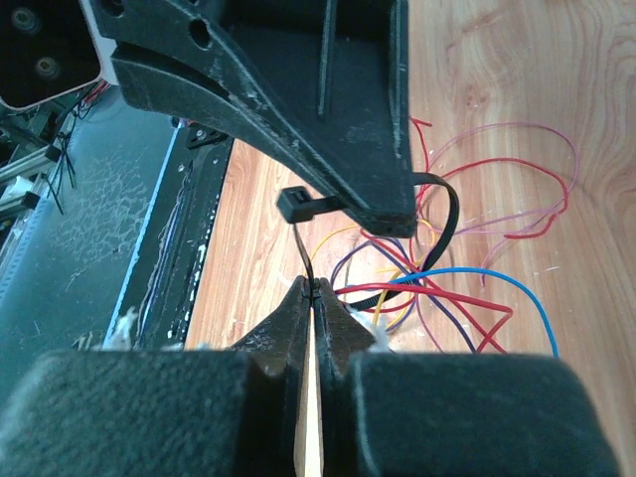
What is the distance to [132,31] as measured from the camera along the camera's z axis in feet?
0.377

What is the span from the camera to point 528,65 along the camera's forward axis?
30.3 centimetres

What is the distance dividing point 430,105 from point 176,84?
0.858 feet

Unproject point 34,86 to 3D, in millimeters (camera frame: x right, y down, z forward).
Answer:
(-103, -55, 141)

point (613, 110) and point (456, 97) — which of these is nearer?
point (613, 110)

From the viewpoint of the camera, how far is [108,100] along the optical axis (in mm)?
770

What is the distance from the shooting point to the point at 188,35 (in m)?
0.109

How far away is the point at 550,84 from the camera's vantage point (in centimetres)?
28.6

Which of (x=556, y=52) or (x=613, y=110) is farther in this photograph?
(x=556, y=52)

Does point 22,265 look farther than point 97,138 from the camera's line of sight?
No

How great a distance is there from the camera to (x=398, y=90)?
114 mm

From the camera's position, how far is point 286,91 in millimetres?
110

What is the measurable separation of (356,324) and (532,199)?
216 mm

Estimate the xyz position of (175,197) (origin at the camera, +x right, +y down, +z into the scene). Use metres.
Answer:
(-0.178, -0.049, 0.490)

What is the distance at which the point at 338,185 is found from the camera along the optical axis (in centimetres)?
10.2

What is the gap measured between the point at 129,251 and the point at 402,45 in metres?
0.465

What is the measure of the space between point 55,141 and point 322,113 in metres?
0.910
